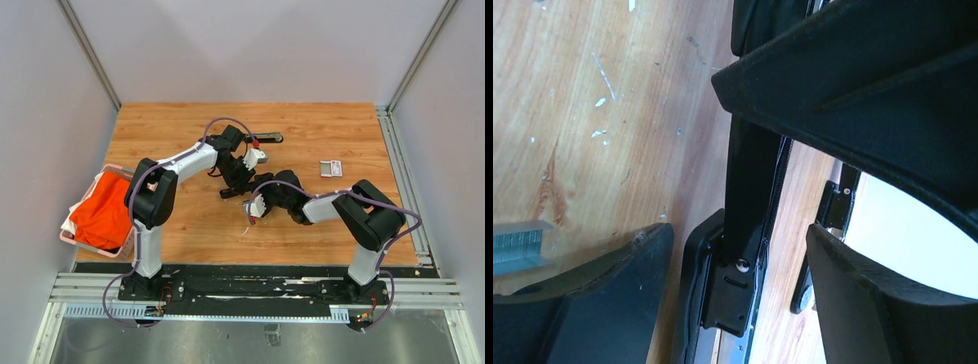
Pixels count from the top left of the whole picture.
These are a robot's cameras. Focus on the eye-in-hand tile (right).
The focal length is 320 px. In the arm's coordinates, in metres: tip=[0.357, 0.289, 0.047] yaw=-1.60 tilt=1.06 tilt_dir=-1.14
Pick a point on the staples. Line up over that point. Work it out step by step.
Staples: at (522, 244)
Spot straight below the gripper: (687, 213)
Error right in the picture ≈ -0.072 m
Error up in the picture ≈ 0.025 m (measured in the arm's xy plane; from this camera angle, the point appears below the landing spot)
Picture right, in the arm's axes = (cos(yaw), sin(yaw)) = (cos(-1.60), sin(-1.60)) = (-0.029, -1.000)
Picture up, in the arm's axes = (-sin(yaw), cos(yaw)) = (1.000, -0.029)
Move = error right × picture right + error up × picture up = -0.072 × (-0.029, -1.000) + 0.025 × (1.000, -0.029) = (0.027, 0.071) m
Target = tip + move = (0.357, 0.289) + (0.027, 0.071) = (0.384, 0.360) m
Length of the move = √(0.027² + 0.071²) = 0.076 m
Lined up already (within 0.02 m)? 0.076 ≥ 0.02, so no
